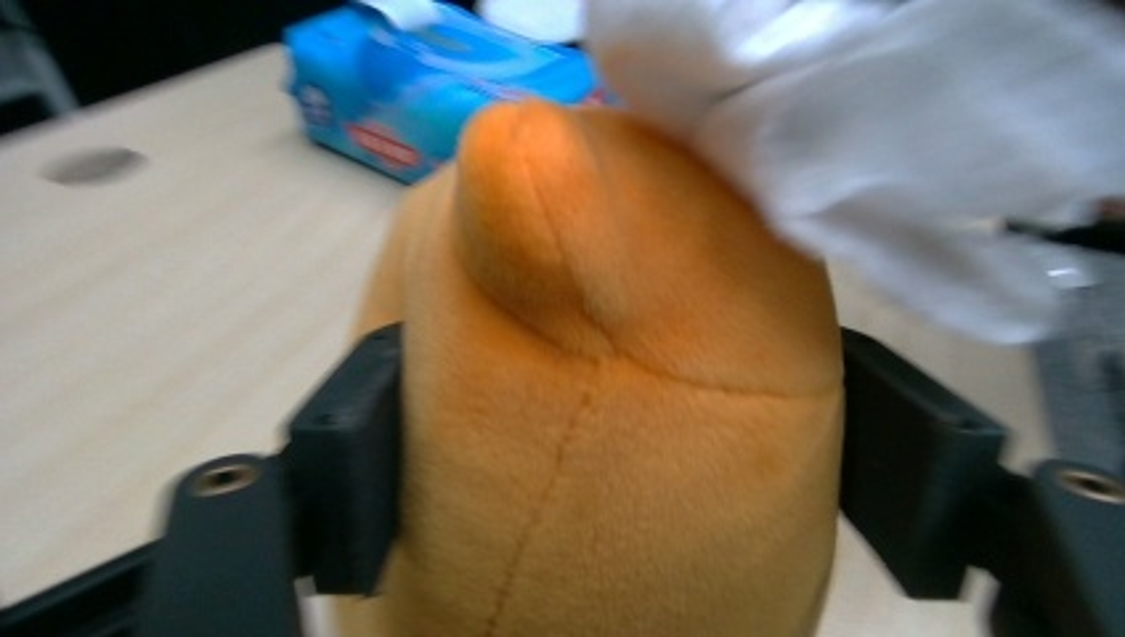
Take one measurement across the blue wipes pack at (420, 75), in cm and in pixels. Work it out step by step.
Physical size ≈ 14.5 cm
Opposite edges: (304, 122), (519, 37)
Size in pixels = sqrt((519 - 304)^2 + (122 - 37)^2) = 231 px
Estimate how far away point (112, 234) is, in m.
0.304
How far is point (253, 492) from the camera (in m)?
0.062
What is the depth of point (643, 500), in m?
0.068
